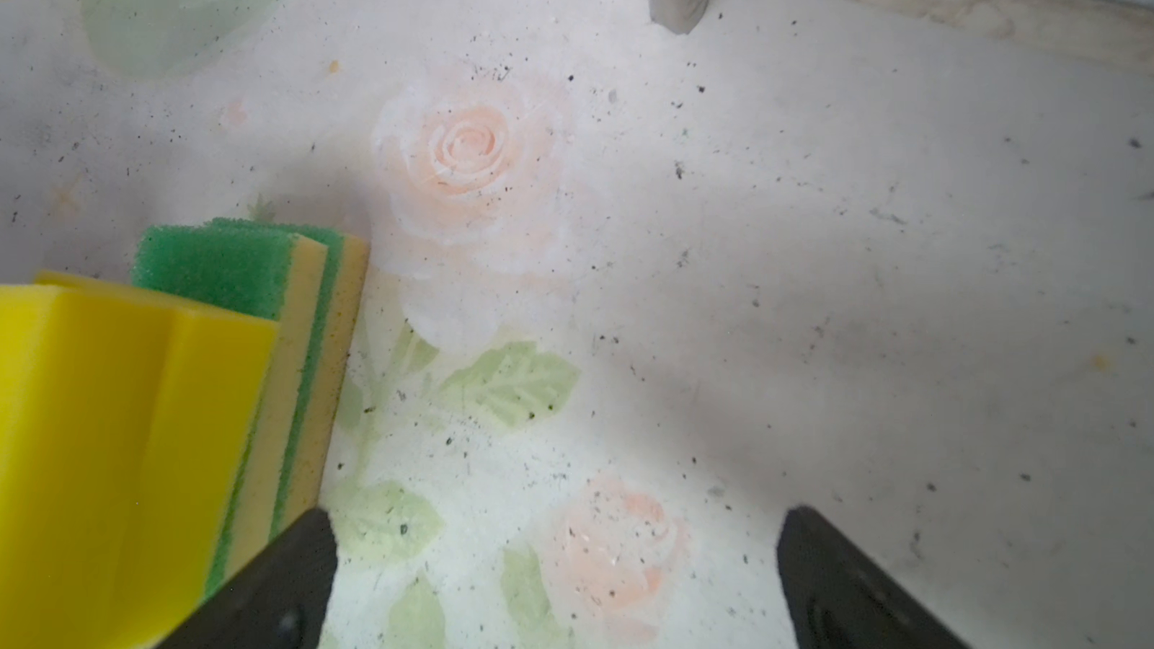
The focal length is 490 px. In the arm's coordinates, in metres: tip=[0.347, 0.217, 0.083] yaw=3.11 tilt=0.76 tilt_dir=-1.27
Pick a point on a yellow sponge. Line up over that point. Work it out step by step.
Yellow sponge: pixel (16, 373)
Going straight down, the gripper lands at: (616, 473)
Offset right in the image ≈ -0.111 m
Offset up in the image ≈ 0.030 m
Image right, in the arm's axes = (cos(yaw), sin(yaw)) = (cos(3.11), sin(3.11)) = (-1.000, 0.032)
Image up, in the arm's axes = (-sin(yaw), cos(yaw)) = (-0.032, -1.000)
Move = offset right × image right + offset up × image up = -0.111 × (-1.000, 0.032) + 0.030 × (-0.032, -1.000) = (0.110, -0.034) m
Target = tip + move = (0.347, 0.217) + (0.110, -0.034) = (0.457, 0.183) m
Distance to move = √(0.110² + (-0.034)²) = 0.115 m
Lined up already (within 0.02 m)? 0.115 ≥ 0.02, so no
